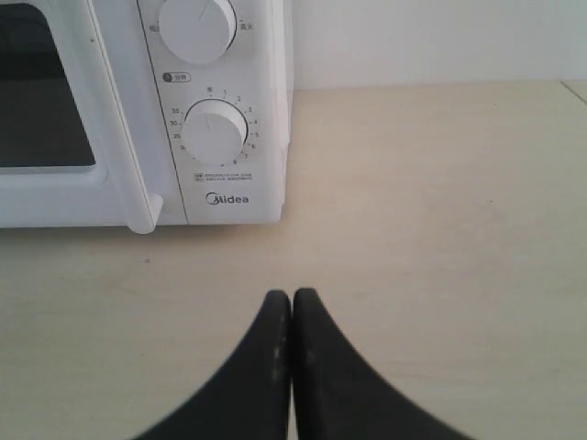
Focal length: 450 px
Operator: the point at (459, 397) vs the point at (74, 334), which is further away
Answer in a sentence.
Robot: Given the point at (459, 397) and the point at (74, 334), the farther one from the lens is the point at (74, 334).
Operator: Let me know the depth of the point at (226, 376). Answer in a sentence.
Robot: From where the picture was taken, the point at (226, 376) is about 7.7 centimetres away.
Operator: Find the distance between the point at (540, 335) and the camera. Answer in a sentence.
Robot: The point at (540, 335) appears at a camera distance of 30.6 centimetres.
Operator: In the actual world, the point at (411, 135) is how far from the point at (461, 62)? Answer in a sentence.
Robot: A straight line from the point at (411, 135) to the point at (461, 62) would be 17.6 centimetres long.
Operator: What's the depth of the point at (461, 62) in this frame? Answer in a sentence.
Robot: The distance between the lens and the point at (461, 62) is 64.0 centimetres.
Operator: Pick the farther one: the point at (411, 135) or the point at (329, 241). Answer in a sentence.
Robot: Of the point at (411, 135) and the point at (329, 241), the more distant from the viewpoint is the point at (411, 135).
